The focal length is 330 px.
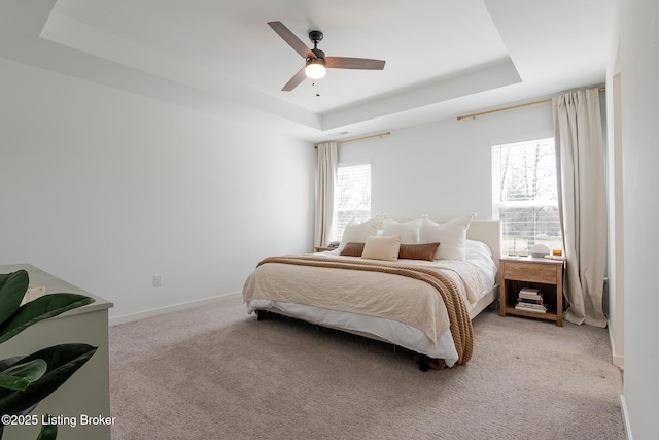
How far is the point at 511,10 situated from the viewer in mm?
2232

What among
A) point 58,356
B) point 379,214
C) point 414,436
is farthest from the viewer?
point 379,214

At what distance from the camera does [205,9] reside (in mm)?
2545

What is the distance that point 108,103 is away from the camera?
3.39 metres

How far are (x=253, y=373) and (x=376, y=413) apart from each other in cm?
92

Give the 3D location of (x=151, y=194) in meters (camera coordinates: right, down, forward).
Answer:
(-2.04, -0.30, 3.74)

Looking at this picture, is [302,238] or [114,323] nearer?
[114,323]

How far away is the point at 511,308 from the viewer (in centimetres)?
356

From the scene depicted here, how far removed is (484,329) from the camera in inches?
125

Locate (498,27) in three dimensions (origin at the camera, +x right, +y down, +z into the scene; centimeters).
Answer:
(127, -144, 244)

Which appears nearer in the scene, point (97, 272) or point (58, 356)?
point (58, 356)

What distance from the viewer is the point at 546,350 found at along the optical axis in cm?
263

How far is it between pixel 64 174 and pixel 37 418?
2.96 meters

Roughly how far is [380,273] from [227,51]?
2.57 m

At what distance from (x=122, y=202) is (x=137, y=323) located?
50.9 inches

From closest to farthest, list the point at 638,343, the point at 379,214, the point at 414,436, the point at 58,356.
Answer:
the point at 58,356, the point at 638,343, the point at 414,436, the point at 379,214

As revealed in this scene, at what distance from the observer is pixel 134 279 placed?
140 inches

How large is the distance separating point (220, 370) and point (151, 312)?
71.7 inches

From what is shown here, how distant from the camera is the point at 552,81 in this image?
3348mm

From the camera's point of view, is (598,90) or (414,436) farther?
(598,90)

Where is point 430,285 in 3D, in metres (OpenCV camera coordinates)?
(0.73, 0.48, 2.34)

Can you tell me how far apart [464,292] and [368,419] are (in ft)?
4.62

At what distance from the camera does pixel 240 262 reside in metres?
4.68
